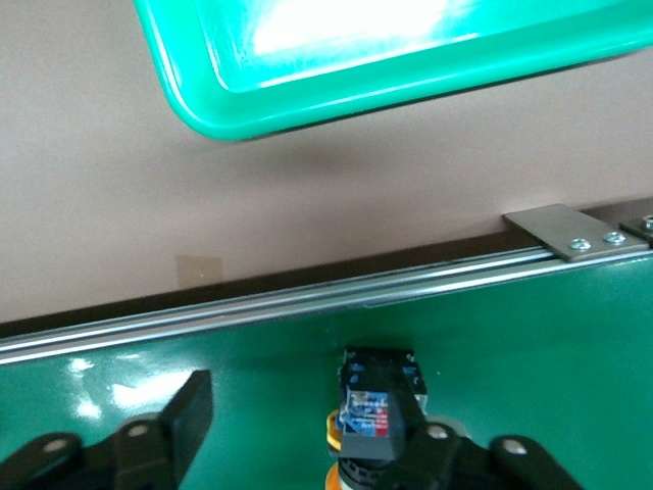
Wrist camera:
How much larger is the depth of pixel x=584, y=197 than that of pixel x=116, y=441?
about 117 mm

Measure how far pixel x=629, y=193 and pixel x=116, y=441 are from each other.
about 270 mm

Which one is farther, camera-wise: pixel x=444, y=254 or pixel x=401, y=61?
pixel x=444, y=254

Compute the depth of pixel x=389, y=262 in camera coordinates.
about 242 mm

What's the distance from my viewpoint to pixel x=629, y=193?
about 223 mm

Report the depth value at pixel x=24, y=228.
about 241 mm

Determine the distance from pixel x=584, y=197 to pixel x=389, y=262.
about 117 mm

